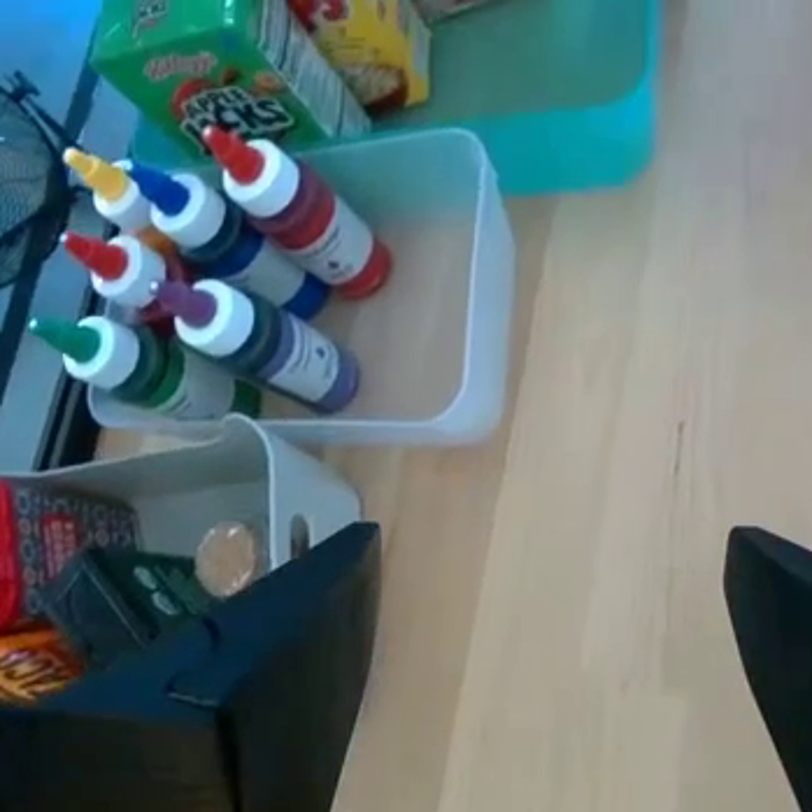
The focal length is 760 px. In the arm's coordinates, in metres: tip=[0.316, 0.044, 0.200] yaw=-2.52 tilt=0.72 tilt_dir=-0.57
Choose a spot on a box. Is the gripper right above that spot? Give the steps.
Box: pixel (212, 61)
Spot straight below the gripper: (674, 625)
Gap right in the picture: about -0.157 m
Gap up in the picture: about 0.221 m
Picture right, in the arm's axes = (cos(yaw), sin(yaw)) = (cos(-2.52), sin(-2.52)) = (-0.813, -0.582)
Picture up, in the arm's axes = (-sin(yaw), cos(yaw)) = (0.582, -0.813)
Move = gap right * picture right + gap up * picture up = -0.157 * (-0.813, -0.582) + 0.221 * (0.582, -0.813) = (0.256, -0.088) m
Goal = tip + move = (0.316, 0.044) + (0.256, -0.088) = (0.572, -0.044) m
Distance to move = sqrt(0.256^2 + (-0.088)^2) = 0.271 m
Lined up (within 0.02 m)? 0.271 >= 0.02, so no
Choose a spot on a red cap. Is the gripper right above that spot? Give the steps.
Red cap: pixel (238, 159)
Spot straight below the gripper: (674, 625)
Gap right in the picture: about -0.140 m
Gap up in the picture: about 0.170 m
Picture right, in the arm's axes = (cos(yaw), sin(yaw)) = (cos(-2.52), sin(-2.52)) = (-0.813, -0.582)
Picture up, in the arm's axes = (-sin(yaw), cos(yaw)) = (0.582, -0.813)
Move = gap right * picture right + gap up * picture up = -0.140 * (-0.813, -0.582) + 0.170 * (0.582, -0.813) = (0.213, -0.057) m
Goal = tip + move = (0.316, 0.044) + (0.213, -0.057) = (0.529, -0.013) m
Distance to move = sqrt(0.213^2 + (-0.057)^2) = 0.220 m
Lined up (within 0.02 m)? 0.220 >= 0.02, so no
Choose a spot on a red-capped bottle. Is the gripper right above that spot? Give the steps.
Red-capped bottle: pixel (280, 194)
Spot straight below the gripper: (674, 625)
Gap right in the picture: about -0.133 m
Gap up in the picture: about 0.165 m
Picture right, in the arm's axes = (cos(yaw), sin(yaw)) = (cos(-2.52), sin(-2.52)) = (-0.813, -0.582)
Picture up, in the arm's axes = (-sin(yaw), cos(yaw)) = (0.582, -0.813)
Move = gap right * picture right + gap up * picture up = -0.133 * (-0.813, -0.582) + 0.165 * (0.582, -0.813) = (0.204, -0.057) m
Goal = tip + move = (0.316, 0.044) + (0.204, -0.057) = (0.520, -0.013) m
Distance to move = sqrt(0.204^2 + (-0.057)^2) = 0.212 m
Lined up (within 0.02 m)? 0.212 >= 0.02, so no
